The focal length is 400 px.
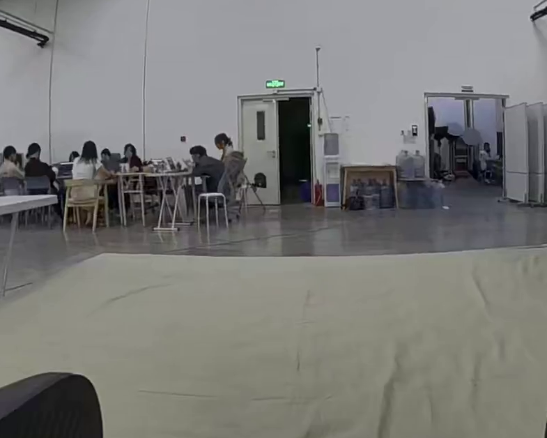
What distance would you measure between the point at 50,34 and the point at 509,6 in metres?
10.16

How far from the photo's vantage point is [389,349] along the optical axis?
65.9 cm

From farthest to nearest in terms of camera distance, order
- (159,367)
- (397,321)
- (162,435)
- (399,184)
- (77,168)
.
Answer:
(399,184) > (77,168) > (397,321) > (159,367) > (162,435)

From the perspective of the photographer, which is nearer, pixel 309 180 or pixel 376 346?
pixel 376 346

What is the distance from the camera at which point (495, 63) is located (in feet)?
21.66

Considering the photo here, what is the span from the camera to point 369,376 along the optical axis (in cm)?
58.1

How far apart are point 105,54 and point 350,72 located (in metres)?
5.18

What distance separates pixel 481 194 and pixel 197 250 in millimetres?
6388

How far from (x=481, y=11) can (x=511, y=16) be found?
67.7cm

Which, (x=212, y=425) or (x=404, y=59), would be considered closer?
(x=212, y=425)

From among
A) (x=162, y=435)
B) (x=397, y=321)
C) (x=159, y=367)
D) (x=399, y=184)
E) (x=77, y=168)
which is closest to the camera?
(x=162, y=435)

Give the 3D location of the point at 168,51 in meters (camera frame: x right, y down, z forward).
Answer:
(-2.194, -3.317, 7.417)

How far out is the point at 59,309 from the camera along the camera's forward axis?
90.4 centimetres

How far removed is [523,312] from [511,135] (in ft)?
23.13

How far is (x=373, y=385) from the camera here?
553 mm

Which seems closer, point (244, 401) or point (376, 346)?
point (244, 401)

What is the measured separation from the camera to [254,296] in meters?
1.00

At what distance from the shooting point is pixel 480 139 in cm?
753.1

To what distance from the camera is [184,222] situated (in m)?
5.72

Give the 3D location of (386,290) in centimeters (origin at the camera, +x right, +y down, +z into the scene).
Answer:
(28.4, 18.5, 97.1)

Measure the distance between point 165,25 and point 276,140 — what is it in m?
3.37

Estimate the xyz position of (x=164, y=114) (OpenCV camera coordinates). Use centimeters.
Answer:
(-221.8, -204.7, 762.2)

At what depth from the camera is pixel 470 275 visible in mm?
1023
